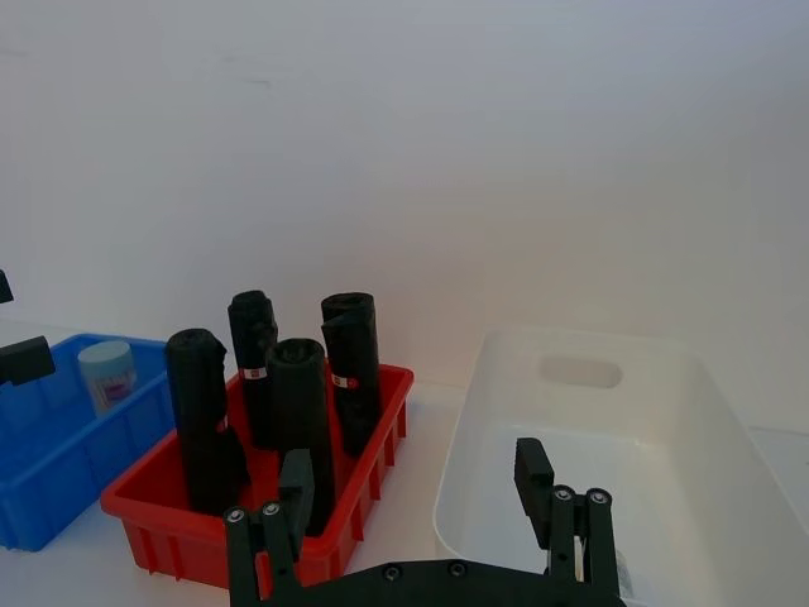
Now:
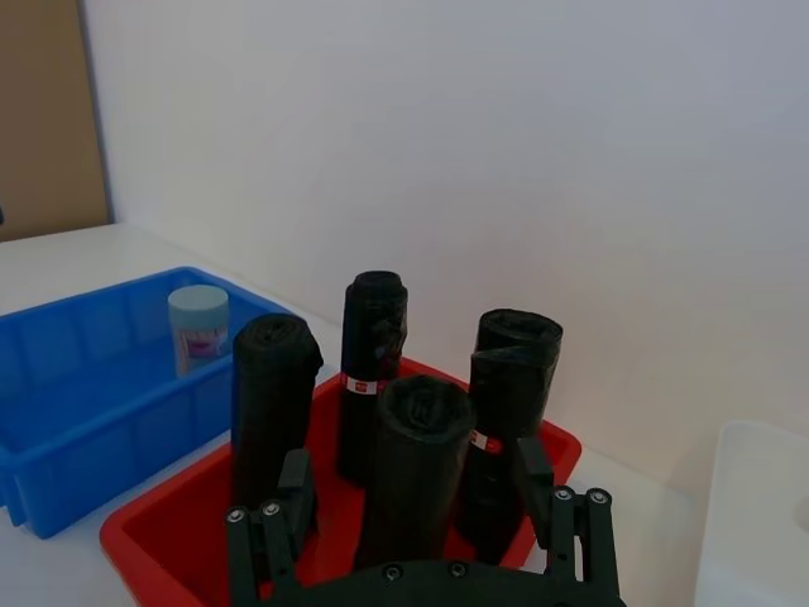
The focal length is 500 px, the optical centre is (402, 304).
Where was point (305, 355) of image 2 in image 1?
[214, 349]
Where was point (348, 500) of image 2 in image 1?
[266, 460]
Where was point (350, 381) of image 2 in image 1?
[246, 371]
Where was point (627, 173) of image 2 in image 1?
[398, 191]
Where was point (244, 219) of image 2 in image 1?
[116, 285]
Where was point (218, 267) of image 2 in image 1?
[99, 333]
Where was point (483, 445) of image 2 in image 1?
[345, 385]
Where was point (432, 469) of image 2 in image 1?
[306, 383]
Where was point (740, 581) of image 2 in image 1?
[524, 425]
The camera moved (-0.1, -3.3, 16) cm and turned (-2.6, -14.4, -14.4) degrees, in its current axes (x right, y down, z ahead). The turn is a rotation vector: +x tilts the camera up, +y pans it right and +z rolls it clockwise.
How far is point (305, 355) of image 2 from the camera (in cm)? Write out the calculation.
In image 1: (214, 349)
Lens distortion: small
Corrected for the turn = (214, 349) rotated by (2.6, 14.4, 14.4) degrees = (344, 294)
Parallax in y = 294 - 355 = -61 px
Pixels from centre = 294 - 304 = -10 px
Depth = (focal length * move down - pixels from centre * move ahead) / parallax = (500 * (-3.3) - (-10) * 16) / (-61) = (-1650 - (-160)) / (-61) = -1490 / (-61) = 24.4 cm
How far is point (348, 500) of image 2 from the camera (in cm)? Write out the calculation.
In image 1: (266, 460)
Lens distortion: small
Corrected for the turn = (266, 460) rotated by (2.6, 14.4, 14.4) degrees = (365, 408)
Parallax in y = 408 - 500 = -92 px
Pixels from centre = 408 - 304 = 104 px
Depth = (focal length * move down - pixels from centre * move ahead) / parallax = (500 * (-3.3) - 104 * 16) / (-92) = (-1650 - 1664) / (-92) = -3314 / (-92) = 36.0 cm
